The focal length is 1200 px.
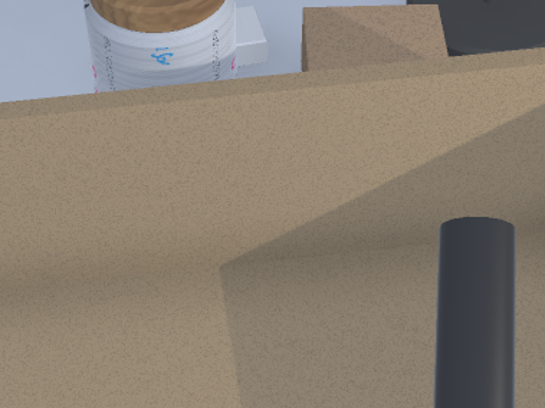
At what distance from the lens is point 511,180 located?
2.000 ft

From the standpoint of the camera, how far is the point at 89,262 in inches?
23.85

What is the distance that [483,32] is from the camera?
738mm

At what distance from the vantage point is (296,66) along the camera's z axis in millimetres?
737

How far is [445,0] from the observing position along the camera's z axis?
759 millimetres

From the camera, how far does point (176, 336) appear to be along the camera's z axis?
592 millimetres

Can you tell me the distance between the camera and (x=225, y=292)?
0.612m

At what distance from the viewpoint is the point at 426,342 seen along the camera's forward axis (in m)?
0.592

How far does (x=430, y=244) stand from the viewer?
2.086 feet
